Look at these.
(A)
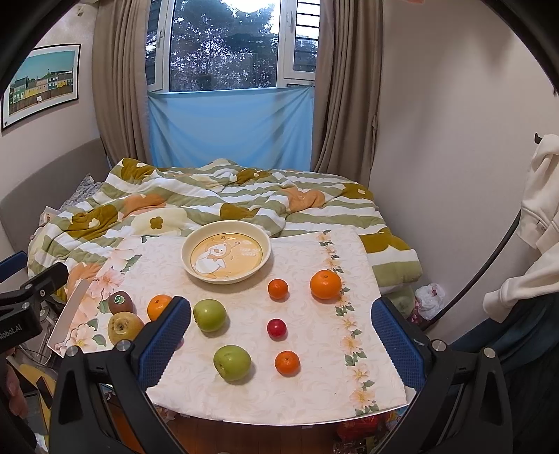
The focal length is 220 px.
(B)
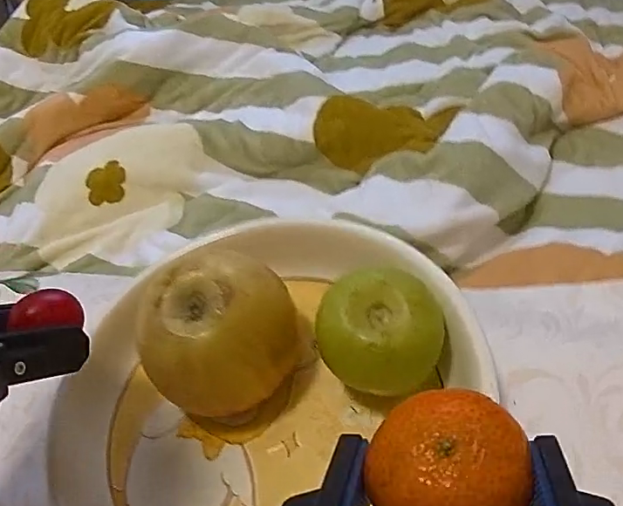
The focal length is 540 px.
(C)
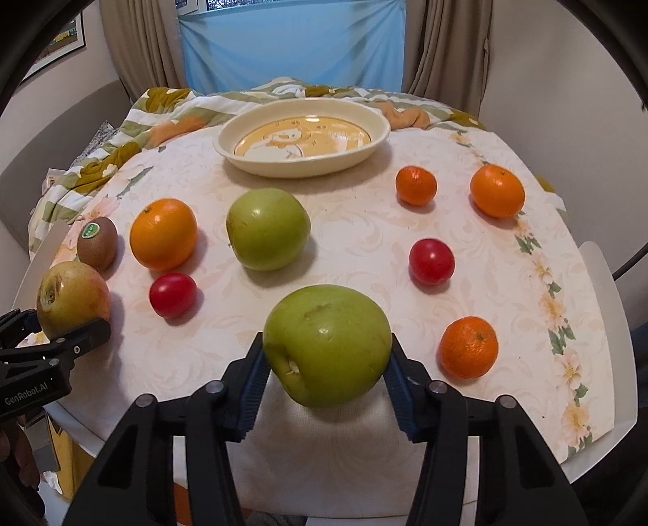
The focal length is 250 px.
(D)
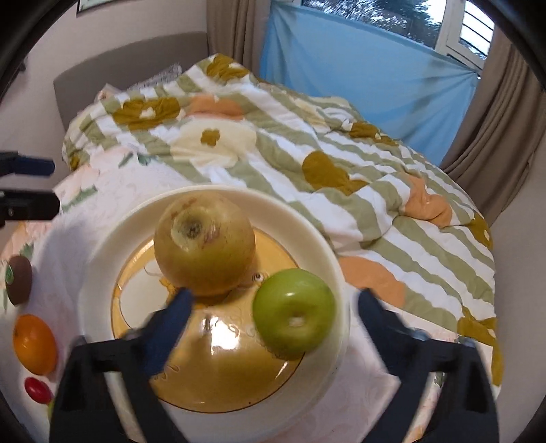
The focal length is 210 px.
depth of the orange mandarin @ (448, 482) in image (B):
90 mm
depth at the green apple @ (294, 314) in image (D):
108 mm
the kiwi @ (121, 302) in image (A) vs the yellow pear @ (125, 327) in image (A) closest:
the yellow pear
